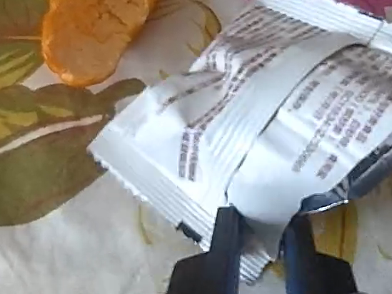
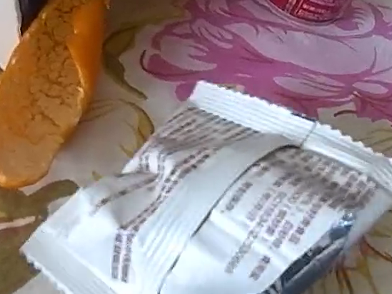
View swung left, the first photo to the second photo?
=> no
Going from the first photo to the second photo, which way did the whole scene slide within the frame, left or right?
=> left
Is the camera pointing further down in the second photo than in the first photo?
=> no
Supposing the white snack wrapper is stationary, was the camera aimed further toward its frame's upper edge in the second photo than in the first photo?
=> yes
